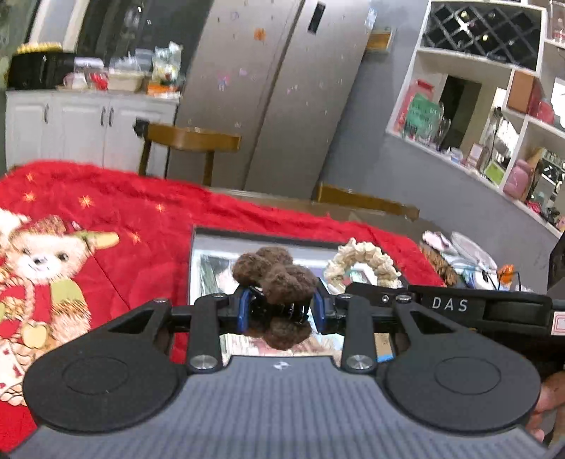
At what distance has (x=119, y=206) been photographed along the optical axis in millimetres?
373

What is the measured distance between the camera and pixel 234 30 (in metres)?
1.033

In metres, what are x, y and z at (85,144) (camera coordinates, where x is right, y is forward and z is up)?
(-1.280, 1.318, 0.499)

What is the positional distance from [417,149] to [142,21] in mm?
2089

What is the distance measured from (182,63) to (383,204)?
171.2 centimetres

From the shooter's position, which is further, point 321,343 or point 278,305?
point 321,343

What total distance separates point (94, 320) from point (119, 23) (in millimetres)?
2234

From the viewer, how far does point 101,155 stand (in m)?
1.407

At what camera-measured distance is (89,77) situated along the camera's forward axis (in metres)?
1.235

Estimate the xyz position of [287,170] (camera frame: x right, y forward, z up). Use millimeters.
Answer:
(35, 1566, 306)

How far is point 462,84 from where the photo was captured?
1.816 metres

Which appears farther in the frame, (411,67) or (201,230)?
(411,67)

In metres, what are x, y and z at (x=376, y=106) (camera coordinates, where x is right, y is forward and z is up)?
(0.538, 1.330, 0.649)

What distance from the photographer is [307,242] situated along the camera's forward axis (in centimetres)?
39.6

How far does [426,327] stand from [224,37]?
1.381 meters

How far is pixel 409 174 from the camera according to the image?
1.139 m

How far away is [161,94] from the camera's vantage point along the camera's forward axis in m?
1.461

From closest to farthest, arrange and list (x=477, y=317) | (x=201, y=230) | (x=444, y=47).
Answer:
(x=477, y=317) < (x=201, y=230) < (x=444, y=47)

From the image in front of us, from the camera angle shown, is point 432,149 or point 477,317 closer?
point 477,317

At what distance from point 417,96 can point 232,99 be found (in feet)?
3.064

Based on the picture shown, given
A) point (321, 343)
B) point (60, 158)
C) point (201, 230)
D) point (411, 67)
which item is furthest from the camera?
point (60, 158)

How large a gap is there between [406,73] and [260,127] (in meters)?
0.859

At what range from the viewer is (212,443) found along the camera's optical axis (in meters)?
0.034
